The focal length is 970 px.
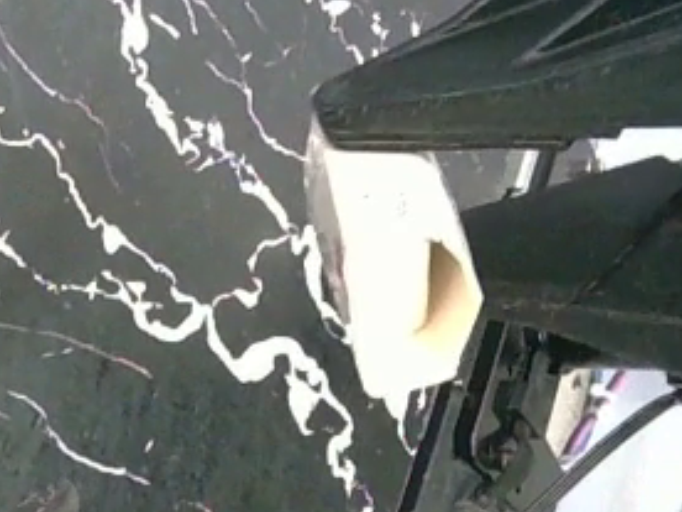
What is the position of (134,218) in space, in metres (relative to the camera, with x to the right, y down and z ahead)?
(-0.056, -0.010, 0.264)

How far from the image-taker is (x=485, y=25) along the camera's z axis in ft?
0.571

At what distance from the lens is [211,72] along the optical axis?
294 millimetres

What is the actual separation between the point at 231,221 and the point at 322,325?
0.058 meters

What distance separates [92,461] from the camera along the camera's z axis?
24.5 centimetres

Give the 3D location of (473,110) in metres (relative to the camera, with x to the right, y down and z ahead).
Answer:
(0.021, -0.023, 0.160)

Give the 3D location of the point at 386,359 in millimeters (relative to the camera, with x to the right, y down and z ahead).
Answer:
(7, 17, 154)

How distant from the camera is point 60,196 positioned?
0.243 meters

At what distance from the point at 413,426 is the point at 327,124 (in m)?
0.231

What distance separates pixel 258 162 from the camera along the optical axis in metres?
0.310

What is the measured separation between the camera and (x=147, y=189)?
26.9cm

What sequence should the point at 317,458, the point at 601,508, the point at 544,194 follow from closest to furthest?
the point at 544,194
the point at 317,458
the point at 601,508

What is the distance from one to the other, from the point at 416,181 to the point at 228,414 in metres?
0.147

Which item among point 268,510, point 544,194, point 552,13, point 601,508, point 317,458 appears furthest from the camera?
point 601,508

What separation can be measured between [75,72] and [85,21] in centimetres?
1.4

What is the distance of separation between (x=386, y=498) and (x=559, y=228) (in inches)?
7.92

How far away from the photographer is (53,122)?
0.243 m

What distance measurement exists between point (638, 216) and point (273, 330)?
0.148 meters

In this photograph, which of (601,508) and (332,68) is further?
(601,508)

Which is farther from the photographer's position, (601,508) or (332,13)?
(601,508)

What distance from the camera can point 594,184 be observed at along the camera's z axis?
20.4cm

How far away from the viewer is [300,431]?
12.67 inches

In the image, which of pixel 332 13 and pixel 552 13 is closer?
pixel 552 13
